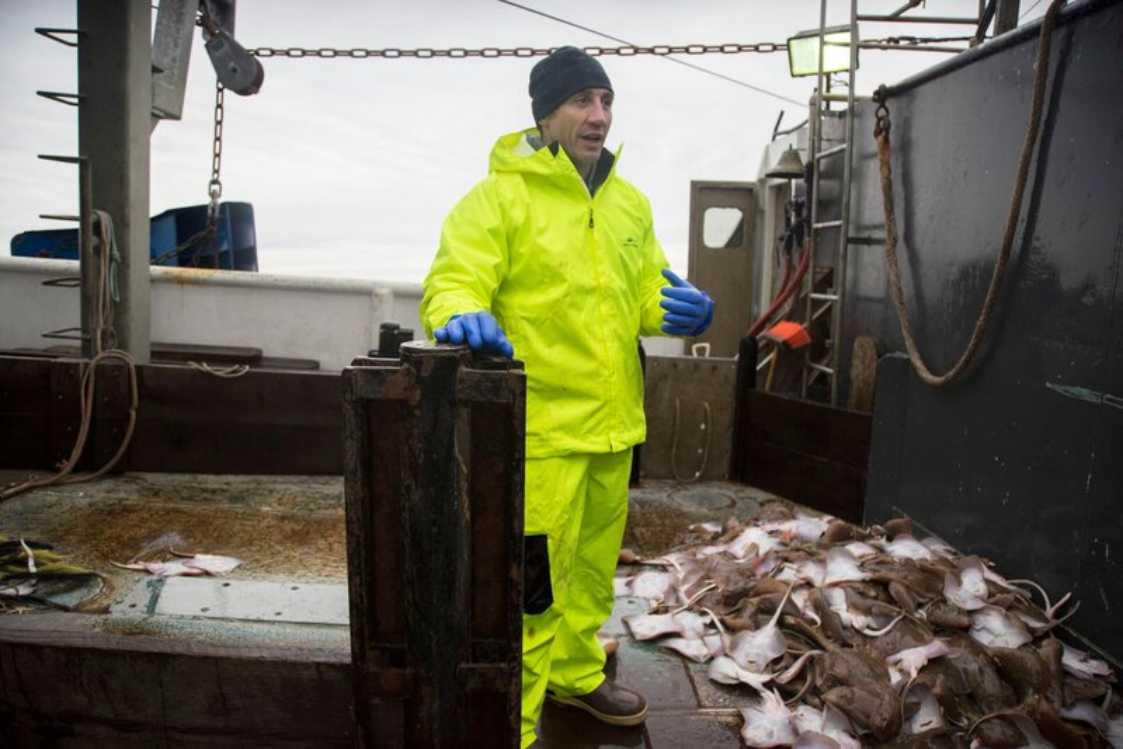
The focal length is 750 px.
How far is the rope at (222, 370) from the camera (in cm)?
450.0
